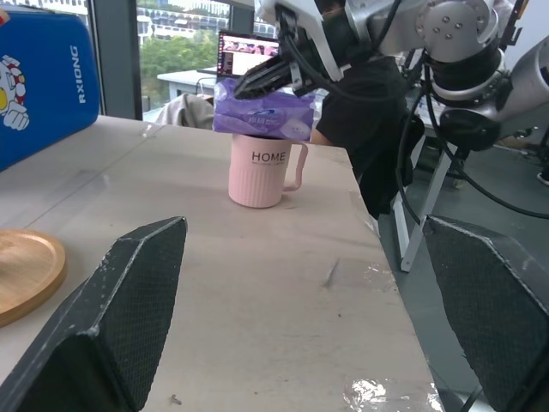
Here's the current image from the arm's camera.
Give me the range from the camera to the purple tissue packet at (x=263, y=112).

Depth: 37.2 centimeters.

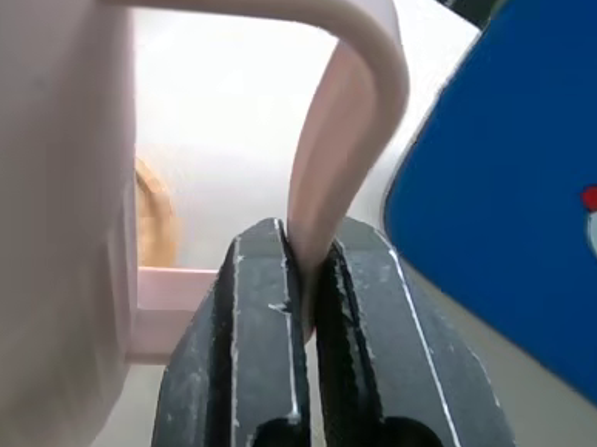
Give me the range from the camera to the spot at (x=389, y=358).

Depth: 6.7 centimeters.

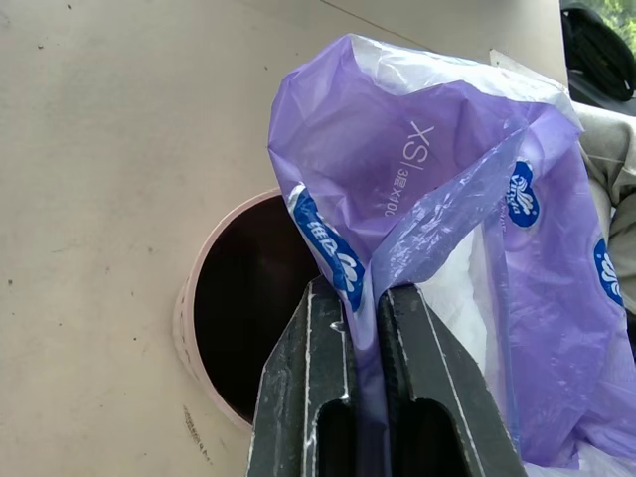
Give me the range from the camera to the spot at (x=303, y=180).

Depth: 10.0 centimeters.

